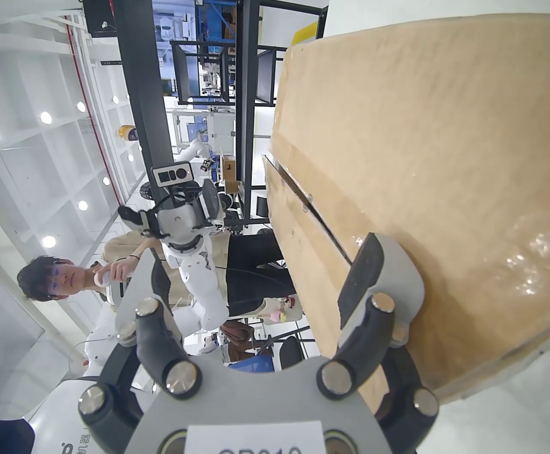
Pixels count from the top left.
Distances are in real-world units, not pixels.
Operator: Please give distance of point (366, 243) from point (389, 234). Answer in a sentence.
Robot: The direct distance between point (366, 243) and point (389, 234) works out to 0.015 m.
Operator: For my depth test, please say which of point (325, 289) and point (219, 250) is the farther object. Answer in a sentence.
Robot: Out of point (325, 289) and point (219, 250), the one further from the camera is point (219, 250).
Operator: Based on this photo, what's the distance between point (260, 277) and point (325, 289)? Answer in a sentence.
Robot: Point (260, 277) and point (325, 289) are 0.776 m apart.
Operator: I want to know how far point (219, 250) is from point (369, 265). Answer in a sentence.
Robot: The 3D distance between point (219, 250) and point (369, 265) comes to 0.863 m.
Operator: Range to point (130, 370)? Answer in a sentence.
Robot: Point (130, 370) has a depth from the camera of 0.068 m.
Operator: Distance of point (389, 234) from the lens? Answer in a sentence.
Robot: Point (389, 234) lies at roughly 0.099 m from the camera.
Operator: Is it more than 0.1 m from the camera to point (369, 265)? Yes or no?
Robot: no
